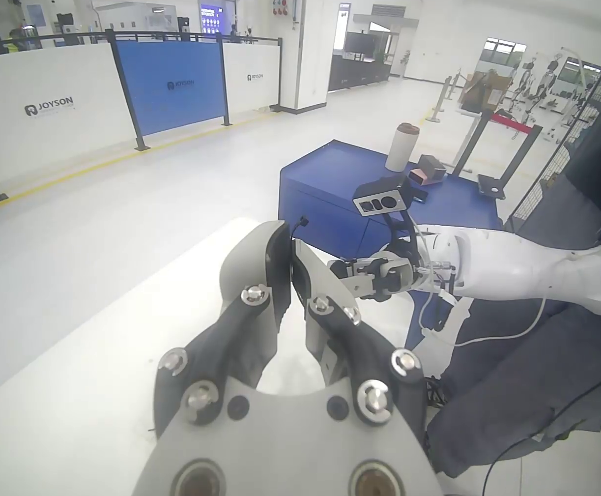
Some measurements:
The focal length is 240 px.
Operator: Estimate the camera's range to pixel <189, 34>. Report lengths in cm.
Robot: ~258.9 cm
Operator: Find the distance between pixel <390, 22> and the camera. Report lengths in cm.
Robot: ~483.7 cm
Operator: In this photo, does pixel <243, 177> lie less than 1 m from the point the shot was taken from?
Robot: no
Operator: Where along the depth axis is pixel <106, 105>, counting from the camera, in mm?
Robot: ~2166 mm
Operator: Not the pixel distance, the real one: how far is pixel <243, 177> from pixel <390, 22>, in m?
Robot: ~5.525 m
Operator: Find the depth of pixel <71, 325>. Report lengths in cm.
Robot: ~111.1 cm
